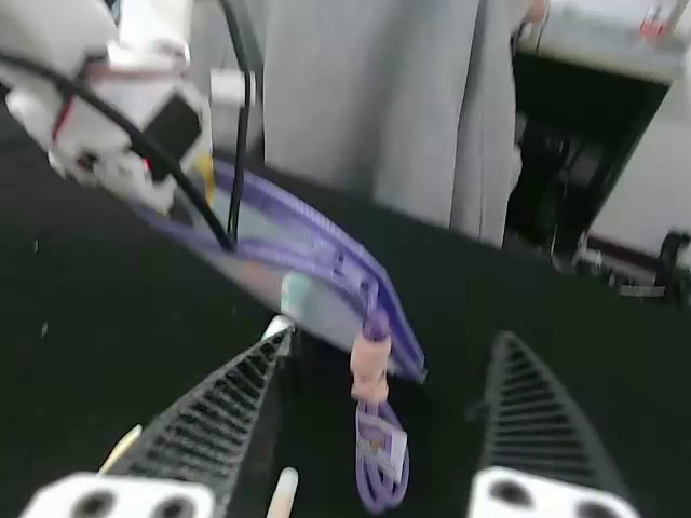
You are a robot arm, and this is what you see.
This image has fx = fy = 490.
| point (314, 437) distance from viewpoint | 0.32 m. |
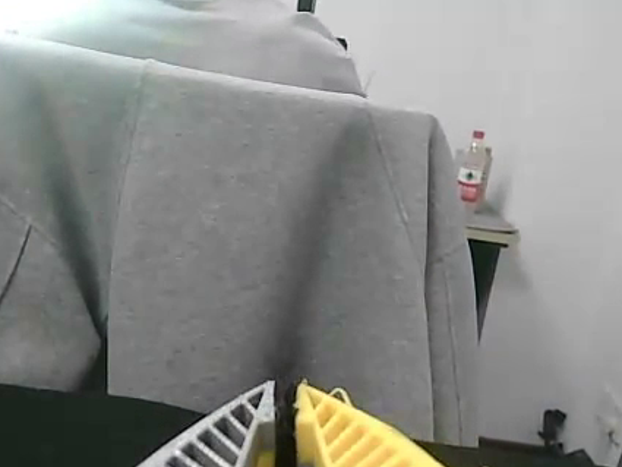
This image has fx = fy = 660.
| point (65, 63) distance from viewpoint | 0.49 m. |
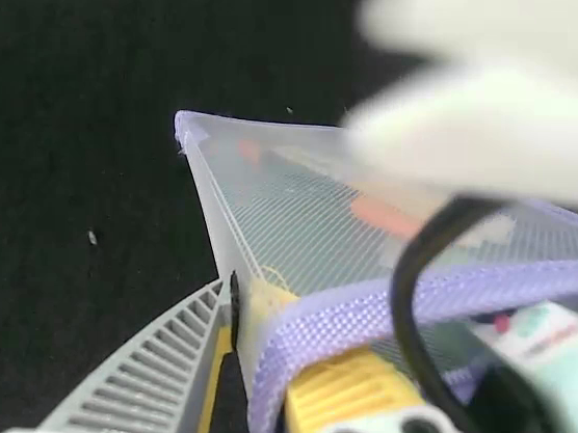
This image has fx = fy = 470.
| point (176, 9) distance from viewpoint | 0.28 m. |
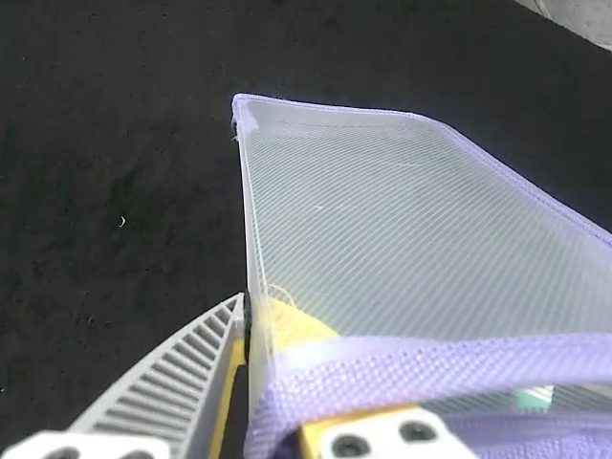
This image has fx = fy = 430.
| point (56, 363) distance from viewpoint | 0.23 m. |
